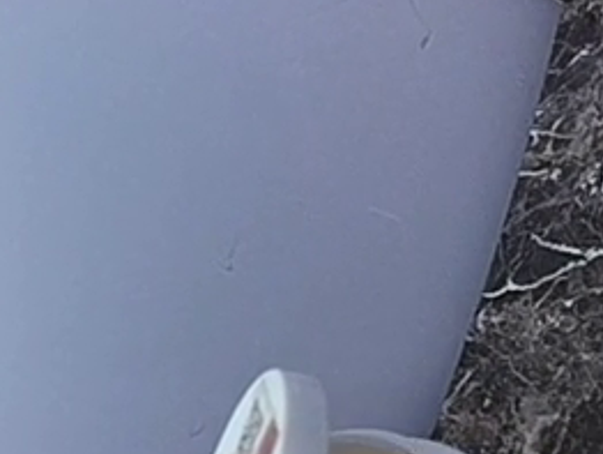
What depth would a depth sensor at the camera report for the point at (302,413)?
A: 13.0 centimeters
B: 6.0 centimeters
C: 8.8 centimeters
Answer:
C
How far does the point at (54,51) lie from the point of view of this shot?
A: 36.8 centimeters
B: 63.8 centimeters
Answer:
B
How far back from the lens is the point at (585,229)?
A: 58.6 centimeters
B: 28.9 centimeters
Answer:
A
Kindly provide the distance between the point at (585,229) and the point at (54,51).
A: 145.0 centimeters
B: 45.7 centimeters
C: 81.4 centimeters
Answer:
B
Guess how far the point at (410,277) is from the lens.
A: 18.6 centimeters
B: 36.7 centimeters
C: 9.4 centimeters
D: 72.8 centimeters
Answer:
D
Along the viewing direction, how far away is the point at (247,293)?
A: 147.8 centimeters
B: 67.4 centimeters
Answer:
B
